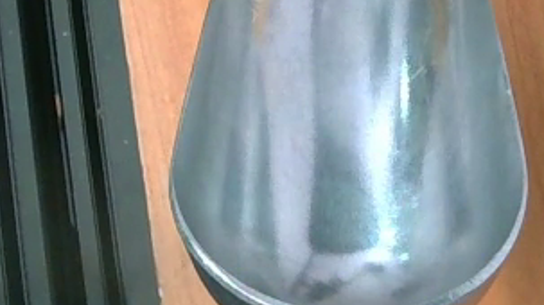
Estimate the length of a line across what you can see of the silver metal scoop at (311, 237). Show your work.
Actual size: about 5.0 cm
Edge pixels: (184, 237), (514, 237)
Size in pixels = 514 - 184 = 330 px
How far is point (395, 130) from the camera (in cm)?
12.7
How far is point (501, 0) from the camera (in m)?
0.30
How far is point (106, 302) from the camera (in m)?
0.29
